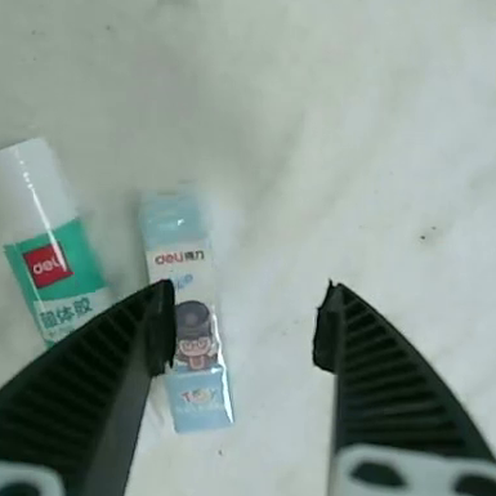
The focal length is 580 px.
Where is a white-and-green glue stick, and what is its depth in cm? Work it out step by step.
Location: (44, 238)
Edges: (6, 254), (84, 224)
Size in the image = √((84 − 6)² + (254 − 224)²) = 84 px
Actual size ≈ 2.0 cm
Depth = focal length × actual size / size in the image = 580 × 2.0 / 84 = 13.8 cm
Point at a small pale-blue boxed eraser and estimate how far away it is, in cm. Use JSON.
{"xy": [190, 339], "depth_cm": 15.1}
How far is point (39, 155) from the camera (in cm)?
14.7
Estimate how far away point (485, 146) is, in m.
0.16
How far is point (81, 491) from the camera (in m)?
0.08
